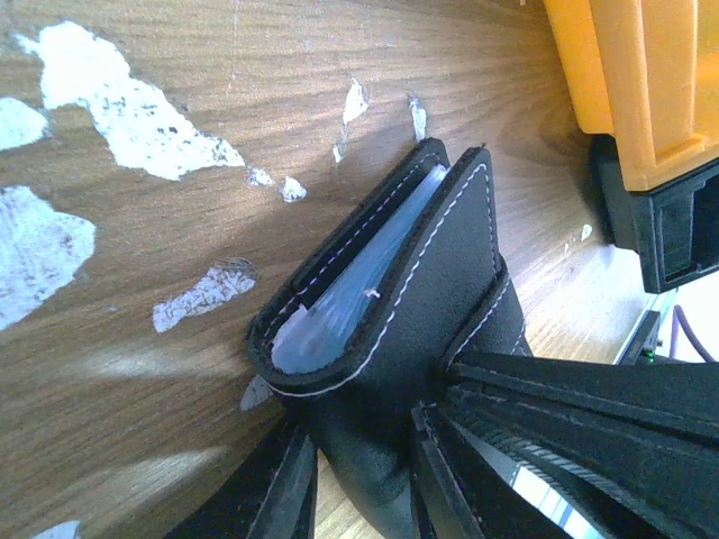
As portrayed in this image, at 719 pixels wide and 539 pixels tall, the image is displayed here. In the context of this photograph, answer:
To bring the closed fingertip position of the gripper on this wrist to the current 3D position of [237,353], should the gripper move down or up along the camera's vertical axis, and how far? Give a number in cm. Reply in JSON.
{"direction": "up", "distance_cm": 2.0}

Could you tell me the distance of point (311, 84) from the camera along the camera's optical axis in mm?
85

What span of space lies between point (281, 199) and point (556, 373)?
64 mm

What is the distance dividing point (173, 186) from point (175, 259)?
0.45 inches

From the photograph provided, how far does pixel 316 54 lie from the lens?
0.276 ft

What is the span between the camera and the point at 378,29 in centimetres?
9.6

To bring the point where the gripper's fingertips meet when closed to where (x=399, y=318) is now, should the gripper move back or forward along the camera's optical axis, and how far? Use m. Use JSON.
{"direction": "back", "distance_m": 0.018}

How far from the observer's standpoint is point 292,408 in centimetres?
7.3

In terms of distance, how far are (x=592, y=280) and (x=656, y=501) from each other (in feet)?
0.72

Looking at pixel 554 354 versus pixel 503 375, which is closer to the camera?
pixel 503 375

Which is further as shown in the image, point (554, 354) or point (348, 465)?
point (554, 354)

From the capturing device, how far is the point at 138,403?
2.72 inches

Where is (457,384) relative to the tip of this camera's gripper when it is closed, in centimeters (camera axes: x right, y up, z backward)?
(2.1, 1.0, -0.2)

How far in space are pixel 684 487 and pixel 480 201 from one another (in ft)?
0.20

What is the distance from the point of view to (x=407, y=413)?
0.282ft

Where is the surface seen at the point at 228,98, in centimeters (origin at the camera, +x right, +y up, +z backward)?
(-2.1, 2.9, -7.2)

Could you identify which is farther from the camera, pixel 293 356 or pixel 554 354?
pixel 554 354

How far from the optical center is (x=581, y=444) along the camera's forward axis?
3.10 inches

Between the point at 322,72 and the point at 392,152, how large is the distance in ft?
0.09

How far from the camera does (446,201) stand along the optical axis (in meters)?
0.09

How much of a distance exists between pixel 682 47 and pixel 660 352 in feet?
1.47

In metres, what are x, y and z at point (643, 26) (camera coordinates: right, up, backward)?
(0.082, 0.071, -0.125)

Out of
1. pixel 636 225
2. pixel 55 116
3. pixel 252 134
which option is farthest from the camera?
pixel 636 225

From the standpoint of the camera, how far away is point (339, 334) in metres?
0.08

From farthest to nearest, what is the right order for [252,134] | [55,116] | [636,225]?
[636,225], [252,134], [55,116]

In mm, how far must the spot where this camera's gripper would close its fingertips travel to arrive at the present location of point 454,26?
106

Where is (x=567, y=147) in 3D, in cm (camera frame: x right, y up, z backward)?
(9.5, 5.7, -19.8)
